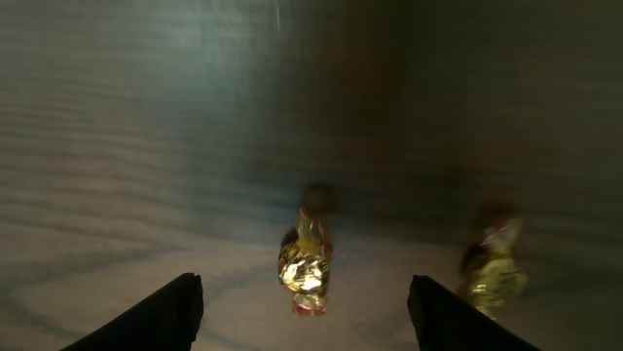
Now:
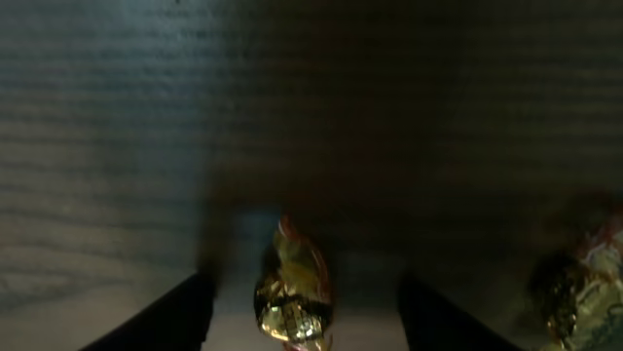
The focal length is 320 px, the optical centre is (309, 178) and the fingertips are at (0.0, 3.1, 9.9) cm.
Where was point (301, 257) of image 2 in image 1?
[312, 231]
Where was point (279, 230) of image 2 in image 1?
[300, 213]
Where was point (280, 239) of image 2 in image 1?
[300, 220]
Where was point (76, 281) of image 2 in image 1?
[154, 246]
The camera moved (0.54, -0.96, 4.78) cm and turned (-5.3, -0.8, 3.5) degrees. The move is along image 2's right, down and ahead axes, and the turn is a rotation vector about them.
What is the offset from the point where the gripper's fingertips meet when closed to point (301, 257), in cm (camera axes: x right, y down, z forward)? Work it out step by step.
Same point in image 1: (312, 231)
Lens distortion: small
With the camera's turn undone = (312, 231) rotated by (5.3, 0.8, -3.5) degrees = (319, 201)
Shift in y = 201 - 257 = -56 px
Pixels from centre = 201 - 178 = 23 px
Depth = (focal length * move down - pixels from centre * move ahead) / shift = (320 * (-0.96) - 23 * 4.78) / (-56) = (-307.2 - 109.94) / (-56) = -417.14 / (-56) = 7.4 cm
Right of the camera = (x - centre x) * depth / focal length = (301 - 309) * 7.4 / 320 = -0.2 cm
Down from the camera = (y - centre y) * depth / focal length = (257 - 178) * 7.4 / 320 = 1.8 cm
Offset = (right, down, depth) - fingertips = (-0.2, 1.8, 7.4) - (0.0, 3.1, 9.9) = (-0.2, -1.3, -2.5) cm
Between the fingers? no
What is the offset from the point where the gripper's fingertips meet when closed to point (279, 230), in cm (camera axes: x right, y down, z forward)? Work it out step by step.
Same point in image 1: (300, 213)
Lens distortion: small
With the camera's turn undone = (300, 213) rotated by (5.3, 0.8, -3.5) degrees = (306, 184)
Shift in y = 184 - 230 = -46 px
Pixels from centre = 184 - 178 = 6 px
Depth = (focal length * move down - pixels from centre * move ahead) / shift = (320 * (-0.96) - 6 * 4.78) / (-46) = (-307.2 - 28.68) / (-46) = -335.88 / (-46) = 7.3 cm
Right of the camera = (x - centre x) * depth / focal length = (279 - 309) * 7.3 / 320 = -0.7 cm
Down from the camera = (y - centre y) * depth / focal length = (230 - 178) * 7.3 / 320 = 1.2 cm
Offset = (right, down, depth) - fingertips = (-0.7, 1.2, 7.3) - (0.0, 3.1, 9.9) = (-0.7, -1.9, -2.6) cm
Between the fingers? no
